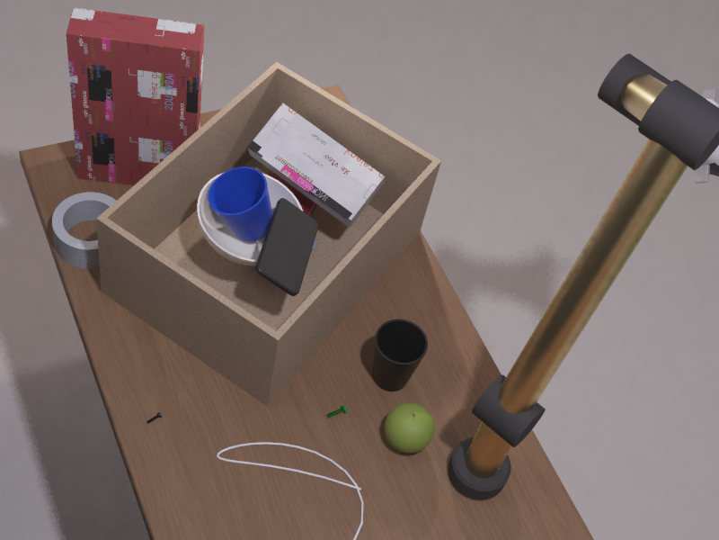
[INFO] pixel (53, 526) depth from viewpoint (meters): 2.1
[INFO] the cup near (239, 198) depth from viewpoint (meters): 1.6
[INFO] pixel (249, 159) depth from viewpoint (meters): 1.8
[INFO] pixel (412, 60) depth from viewpoint (meters): 3.0
[INFO] pixel (466, 378) depth from viewpoint (meters): 1.6
[INFO] pixel (208, 147) depth from viewpoint (meters): 1.7
[INFO] depth of pixel (353, 31) (meters): 3.1
